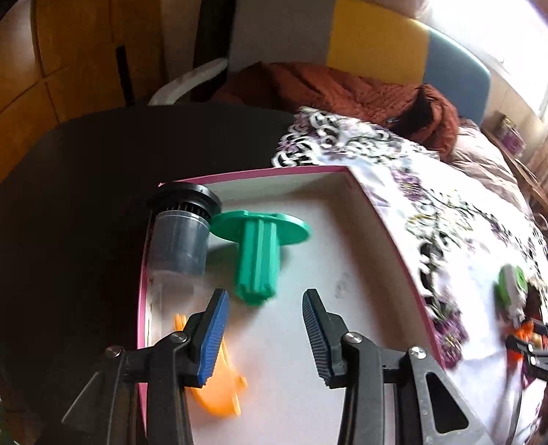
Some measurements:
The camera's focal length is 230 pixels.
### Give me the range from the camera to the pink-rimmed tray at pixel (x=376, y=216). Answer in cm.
Its depth is about 17.9 cm.

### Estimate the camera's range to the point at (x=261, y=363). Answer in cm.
12.7 cm, roughly.

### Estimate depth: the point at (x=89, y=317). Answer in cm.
Around 12.9 cm.

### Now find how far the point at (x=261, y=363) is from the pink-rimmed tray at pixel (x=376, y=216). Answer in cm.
I'd say 14.6 cm.

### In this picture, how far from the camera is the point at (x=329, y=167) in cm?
21.1 cm or so.

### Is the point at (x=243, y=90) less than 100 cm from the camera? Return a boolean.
true

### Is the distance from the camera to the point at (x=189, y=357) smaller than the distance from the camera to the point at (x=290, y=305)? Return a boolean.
true

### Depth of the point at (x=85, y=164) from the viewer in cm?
Its depth is about 25.2 cm.

